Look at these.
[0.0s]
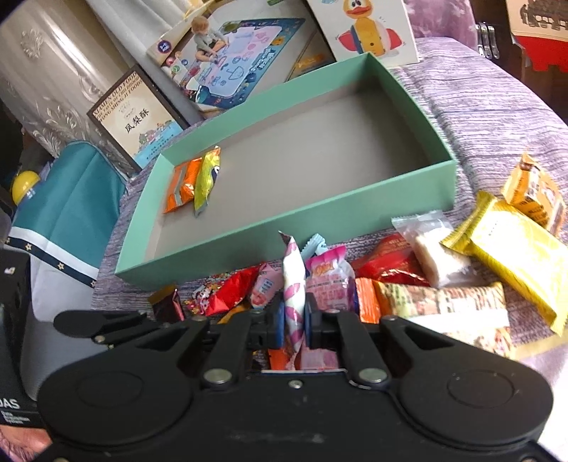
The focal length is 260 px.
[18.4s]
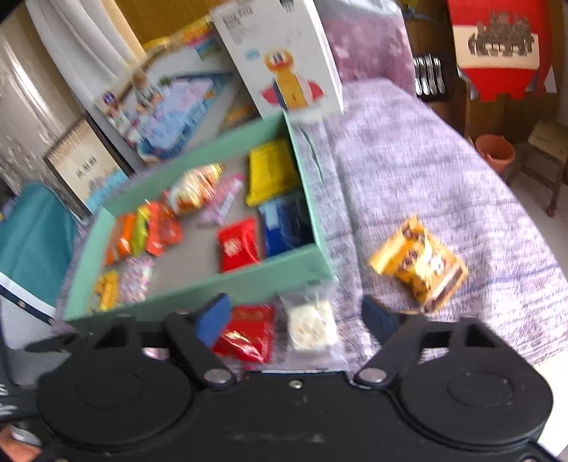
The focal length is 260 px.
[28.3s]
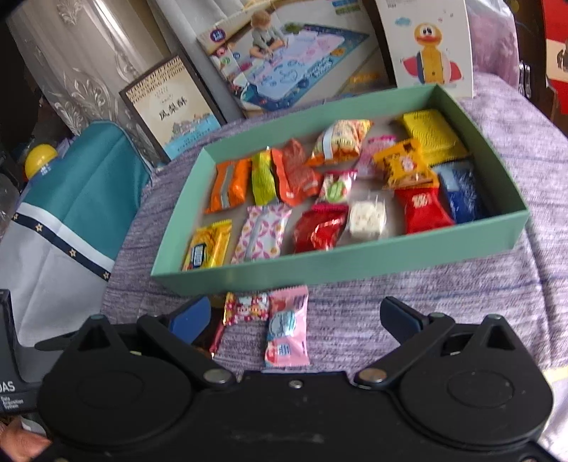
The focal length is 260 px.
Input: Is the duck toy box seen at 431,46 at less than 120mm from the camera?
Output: no
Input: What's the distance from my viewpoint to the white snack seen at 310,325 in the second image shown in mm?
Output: 194mm
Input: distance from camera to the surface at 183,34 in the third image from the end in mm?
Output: 350mm
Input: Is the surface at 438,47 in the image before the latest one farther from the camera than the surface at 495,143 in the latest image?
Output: yes
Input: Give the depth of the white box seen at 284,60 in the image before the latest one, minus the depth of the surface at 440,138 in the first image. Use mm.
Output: 162mm
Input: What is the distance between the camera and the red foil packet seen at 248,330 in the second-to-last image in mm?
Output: 214mm
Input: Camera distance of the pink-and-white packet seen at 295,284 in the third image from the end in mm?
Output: 119mm
